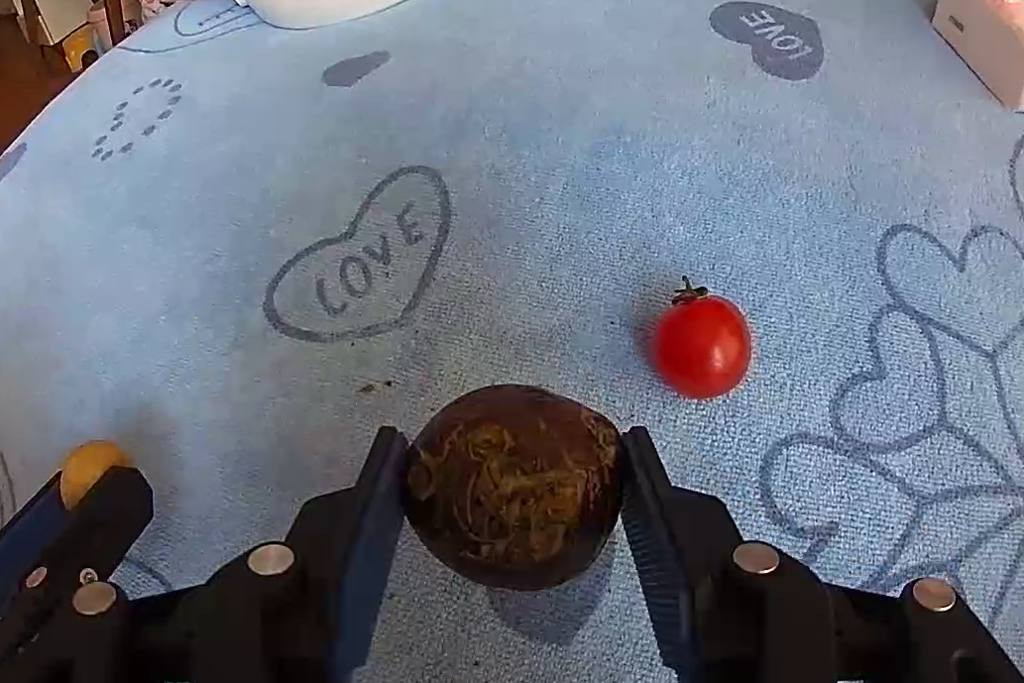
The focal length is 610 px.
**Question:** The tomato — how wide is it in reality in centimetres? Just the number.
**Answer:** 3.0

